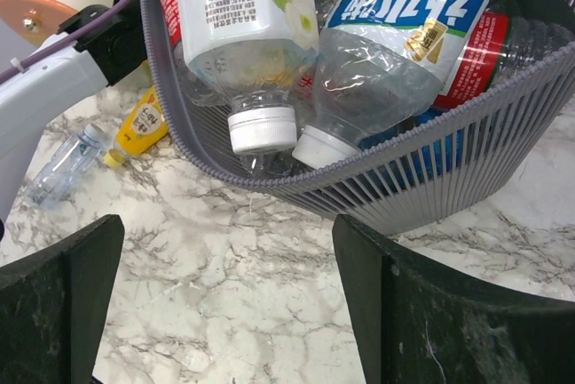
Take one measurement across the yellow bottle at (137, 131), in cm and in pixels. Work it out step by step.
Physical size: about 5.8 cm
Edges: (124, 121), (154, 143)
Size in the image = sqrt((154 - 124)^2 + (143 - 121)^2) = 37 px
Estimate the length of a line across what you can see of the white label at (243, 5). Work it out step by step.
Physical size: about 5.7 cm
Edges: (179, 10), (314, 0)
Size in the image = sqrt((314 - 179)^2 + (10 - 0)^2) = 135 px
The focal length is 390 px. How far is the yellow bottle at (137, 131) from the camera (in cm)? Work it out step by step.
Depth = focal length * physical size / size in the image = 390 * 5.8 / 37 = 61.1 cm
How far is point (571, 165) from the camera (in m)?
0.37
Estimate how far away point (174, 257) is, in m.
0.55
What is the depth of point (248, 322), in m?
0.47
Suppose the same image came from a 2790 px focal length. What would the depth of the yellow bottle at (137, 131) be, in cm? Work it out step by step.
Depth = focal length * physical size / size in the image = 2790 * 5.8 / 37 = 437.4 cm
